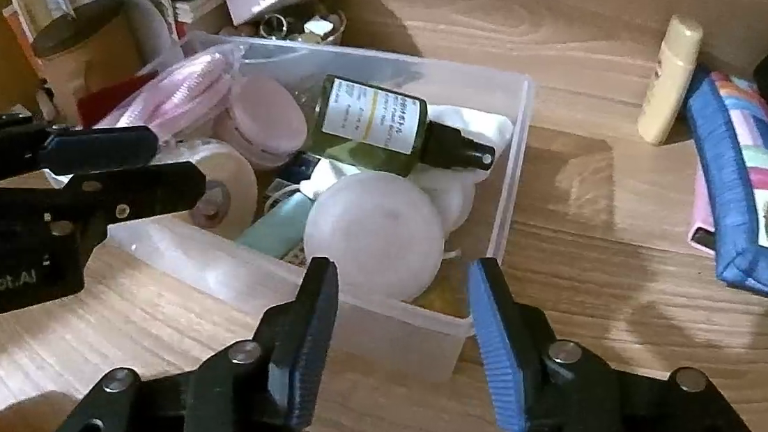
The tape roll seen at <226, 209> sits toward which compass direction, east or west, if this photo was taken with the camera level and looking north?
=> west
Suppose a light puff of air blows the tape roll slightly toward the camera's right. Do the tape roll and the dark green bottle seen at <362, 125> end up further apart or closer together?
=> closer together
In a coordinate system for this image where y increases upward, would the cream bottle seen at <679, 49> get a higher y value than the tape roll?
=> yes
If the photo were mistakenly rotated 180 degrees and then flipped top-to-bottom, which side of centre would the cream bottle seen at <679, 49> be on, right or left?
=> left
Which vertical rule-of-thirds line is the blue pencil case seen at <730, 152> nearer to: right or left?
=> right
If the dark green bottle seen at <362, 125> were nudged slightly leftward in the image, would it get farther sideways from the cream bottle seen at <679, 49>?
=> yes
